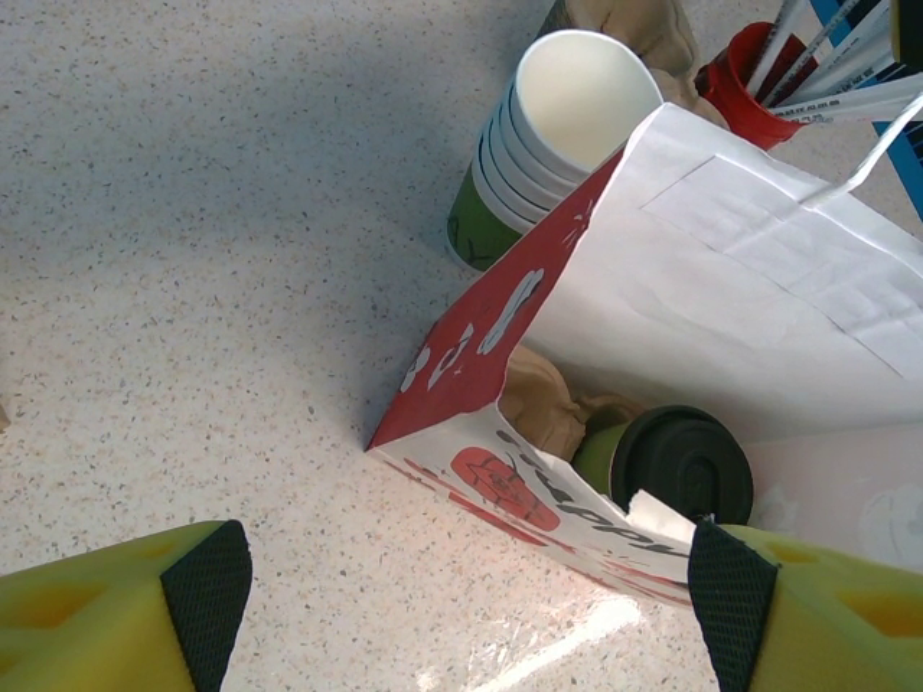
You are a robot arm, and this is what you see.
Measured horizontally, which side edge of the photo is a longer distance from the takeout coffee: right or left? Answer: left
Where would you grab the red-and-white paper bag near column 750, row 274, its left or right side, to pull it in toward the middle of the image? Answer: left
